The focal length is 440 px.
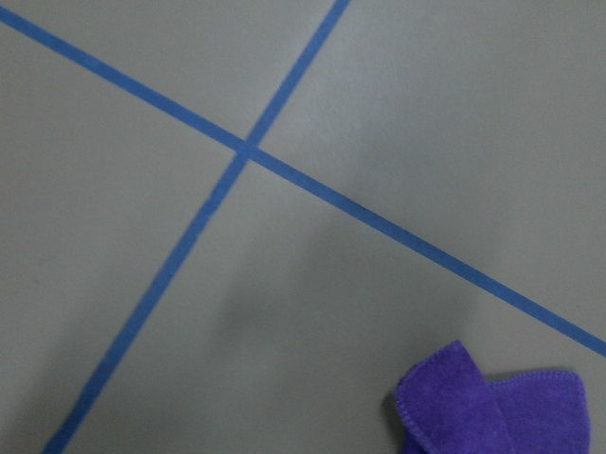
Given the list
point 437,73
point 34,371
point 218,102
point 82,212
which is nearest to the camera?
point 34,371

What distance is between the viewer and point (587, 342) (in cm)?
30.8

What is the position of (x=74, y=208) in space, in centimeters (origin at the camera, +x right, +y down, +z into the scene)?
(-14.3, -1.1, 27.3)

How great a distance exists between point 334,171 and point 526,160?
151 mm

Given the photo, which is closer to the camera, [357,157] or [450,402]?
[450,402]

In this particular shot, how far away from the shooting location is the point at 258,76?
1.024 ft

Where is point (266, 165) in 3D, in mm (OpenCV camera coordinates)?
(-26, -41, 299)

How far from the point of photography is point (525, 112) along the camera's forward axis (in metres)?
0.341

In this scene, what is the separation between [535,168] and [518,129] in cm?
3.3

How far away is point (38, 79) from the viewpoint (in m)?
0.286

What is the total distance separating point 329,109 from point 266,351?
0.173m

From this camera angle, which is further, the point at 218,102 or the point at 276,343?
the point at 218,102

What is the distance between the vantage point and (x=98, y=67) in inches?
11.59

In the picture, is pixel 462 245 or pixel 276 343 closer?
pixel 276 343

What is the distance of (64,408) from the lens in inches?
9.80

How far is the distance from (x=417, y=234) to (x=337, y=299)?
0.241 ft

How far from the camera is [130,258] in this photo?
272 mm

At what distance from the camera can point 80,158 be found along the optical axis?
280 mm

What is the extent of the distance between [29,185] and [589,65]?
1.409 feet

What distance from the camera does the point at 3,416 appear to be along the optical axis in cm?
24.3

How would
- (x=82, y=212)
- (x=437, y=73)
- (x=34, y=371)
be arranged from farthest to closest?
(x=437, y=73) > (x=82, y=212) > (x=34, y=371)

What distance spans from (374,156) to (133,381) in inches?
8.43

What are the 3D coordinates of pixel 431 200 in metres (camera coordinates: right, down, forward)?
(0.091, -0.018, 0.313)
